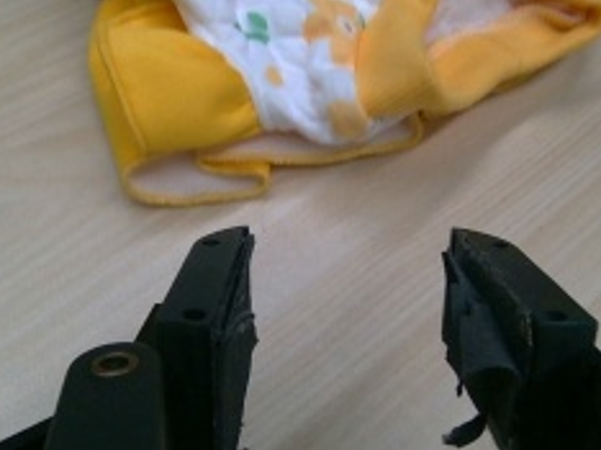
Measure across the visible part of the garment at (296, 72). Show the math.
Physical size ≈ 15.3 cm
Opposite edges: (91, 72), (530, 72)
Apparent size = 530 - 91 = 439 px
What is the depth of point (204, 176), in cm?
18.0
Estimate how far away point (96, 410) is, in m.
0.062
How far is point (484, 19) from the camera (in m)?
0.212
